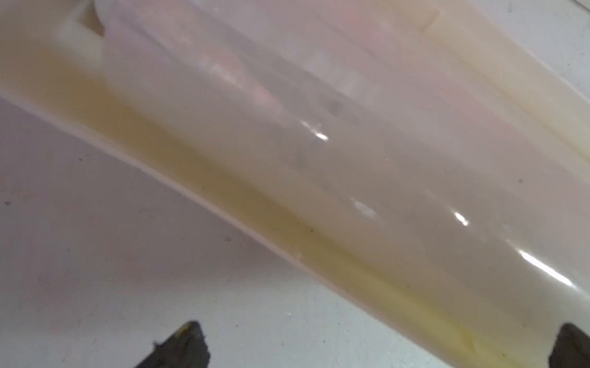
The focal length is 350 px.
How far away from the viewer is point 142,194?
0.495 ft

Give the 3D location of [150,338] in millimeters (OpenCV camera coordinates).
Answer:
(-50, 52, 150)

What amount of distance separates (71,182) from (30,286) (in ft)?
0.116

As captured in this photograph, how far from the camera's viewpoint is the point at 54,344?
5.89 inches

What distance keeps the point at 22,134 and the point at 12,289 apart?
0.168ft

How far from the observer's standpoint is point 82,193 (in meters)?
0.150

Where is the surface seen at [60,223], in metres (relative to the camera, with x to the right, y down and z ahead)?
(-0.082, 0.012, 0.150)

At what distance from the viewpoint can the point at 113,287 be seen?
150 millimetres

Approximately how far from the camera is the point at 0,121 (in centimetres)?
15.1

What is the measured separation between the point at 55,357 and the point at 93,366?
13 mm

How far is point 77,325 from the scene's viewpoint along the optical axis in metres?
0.150

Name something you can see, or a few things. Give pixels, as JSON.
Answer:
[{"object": "open dispenser", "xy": [35, 60]}]

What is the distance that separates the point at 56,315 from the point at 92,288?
0.043ft

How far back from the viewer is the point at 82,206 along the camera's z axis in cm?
15.0

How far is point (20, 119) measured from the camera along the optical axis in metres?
0.151
